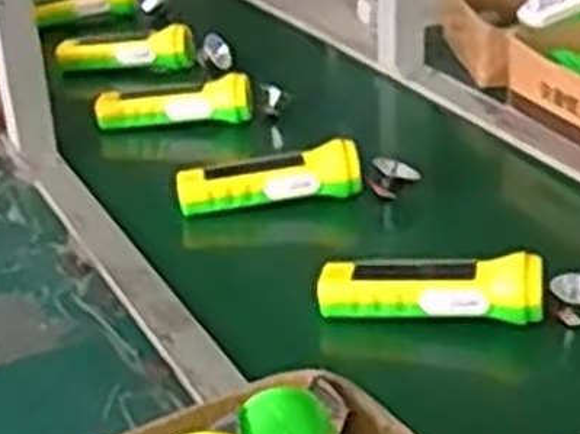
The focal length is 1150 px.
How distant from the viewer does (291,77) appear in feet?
5.179

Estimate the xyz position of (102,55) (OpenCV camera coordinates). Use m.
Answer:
(-0.223, -0.191, 1.369)

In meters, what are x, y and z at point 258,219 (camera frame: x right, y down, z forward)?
(-0.029, 0.003, 1.045)

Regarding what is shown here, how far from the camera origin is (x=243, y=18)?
5.458 ft

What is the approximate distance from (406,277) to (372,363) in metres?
0.070

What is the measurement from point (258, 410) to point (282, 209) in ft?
1.521

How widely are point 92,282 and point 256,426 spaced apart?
0.373 metres

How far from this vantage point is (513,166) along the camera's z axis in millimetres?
1178

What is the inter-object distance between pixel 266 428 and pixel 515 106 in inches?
26.79

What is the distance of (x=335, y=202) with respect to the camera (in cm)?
104.0

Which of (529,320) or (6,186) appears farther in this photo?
(6,186)

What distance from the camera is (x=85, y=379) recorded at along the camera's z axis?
79.0 cm

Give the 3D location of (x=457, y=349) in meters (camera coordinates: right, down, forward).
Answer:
(0.124, 0.099, 0.857)

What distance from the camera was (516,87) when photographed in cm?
116.7

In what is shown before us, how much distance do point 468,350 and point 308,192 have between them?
24.0 cm

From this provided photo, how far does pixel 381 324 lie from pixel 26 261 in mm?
309

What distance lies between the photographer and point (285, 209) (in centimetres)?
104.2

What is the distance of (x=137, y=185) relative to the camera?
120.0cm

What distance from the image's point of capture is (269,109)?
1.212m
